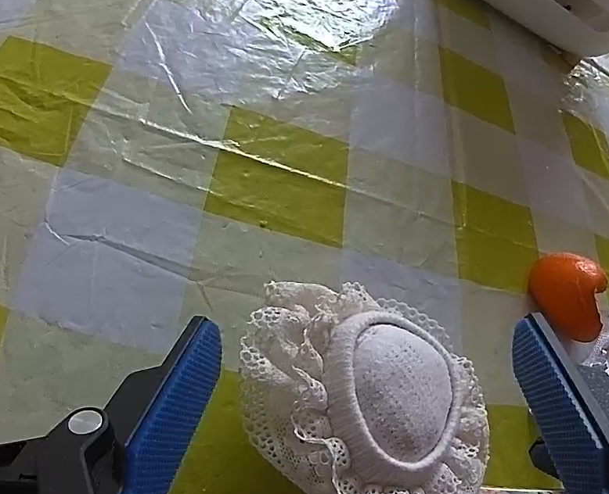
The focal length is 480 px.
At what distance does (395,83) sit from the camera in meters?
0.25

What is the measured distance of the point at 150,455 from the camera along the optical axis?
0.08m

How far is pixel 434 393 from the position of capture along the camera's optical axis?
0.443 ft

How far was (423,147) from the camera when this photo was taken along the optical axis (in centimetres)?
23.7

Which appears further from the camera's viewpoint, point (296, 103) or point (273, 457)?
point (296, 103)

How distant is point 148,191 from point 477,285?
0.15 meters

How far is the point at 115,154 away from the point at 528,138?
243mm

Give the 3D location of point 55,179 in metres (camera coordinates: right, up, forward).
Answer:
(-0.092, 0.023, 0.160)

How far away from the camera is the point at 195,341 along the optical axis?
10.8cm

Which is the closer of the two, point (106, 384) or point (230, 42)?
point (106, 384)

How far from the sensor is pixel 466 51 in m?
0.30

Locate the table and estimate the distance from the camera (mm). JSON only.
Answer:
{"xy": [66, 130], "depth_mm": 169}

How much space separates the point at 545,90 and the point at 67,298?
0.34m

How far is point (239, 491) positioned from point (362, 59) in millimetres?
220

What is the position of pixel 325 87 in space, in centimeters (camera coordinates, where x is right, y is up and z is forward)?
(0.9, 7.9, 23.0)

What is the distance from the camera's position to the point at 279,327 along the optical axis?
133 mm

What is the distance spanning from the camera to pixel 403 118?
24.1cm

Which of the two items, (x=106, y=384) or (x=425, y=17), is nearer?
(x=106, y=384)
